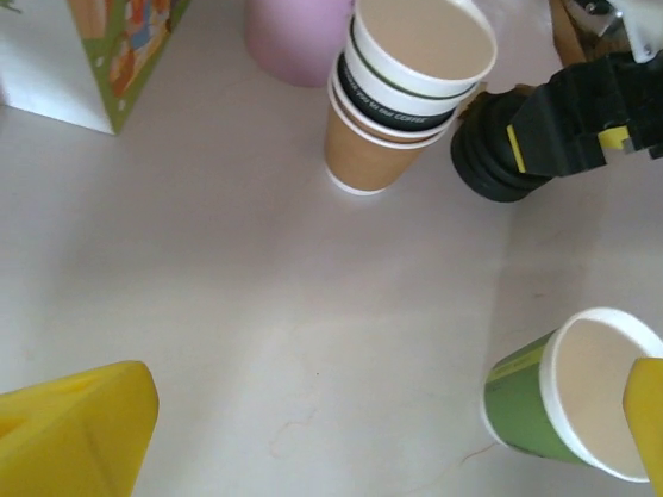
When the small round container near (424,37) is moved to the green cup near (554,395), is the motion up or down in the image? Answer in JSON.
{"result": "down"}
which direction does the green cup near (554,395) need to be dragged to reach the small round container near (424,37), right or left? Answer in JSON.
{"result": "left"}
